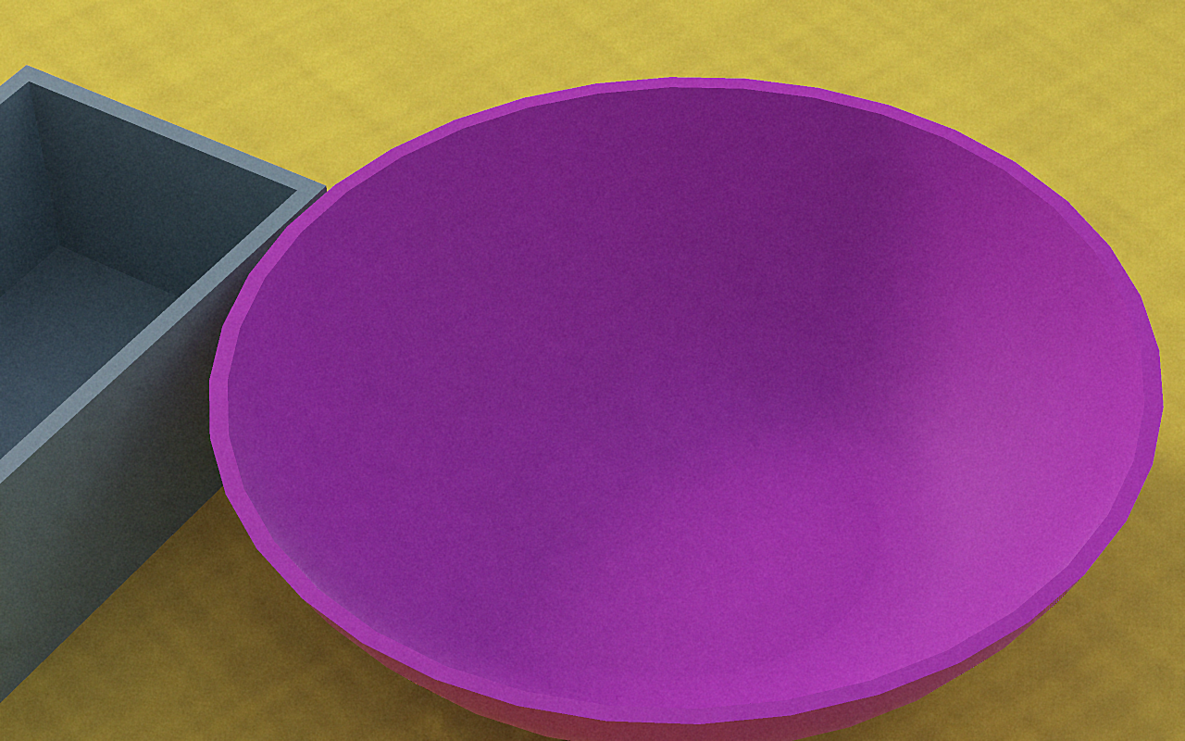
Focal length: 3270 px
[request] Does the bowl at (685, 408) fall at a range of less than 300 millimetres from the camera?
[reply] no
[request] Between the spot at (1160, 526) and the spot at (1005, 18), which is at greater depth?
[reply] the spot at (1005, 18)
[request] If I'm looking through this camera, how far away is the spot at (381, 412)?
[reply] ~564 millimetres
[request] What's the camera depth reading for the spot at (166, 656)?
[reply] ~545 millimetres
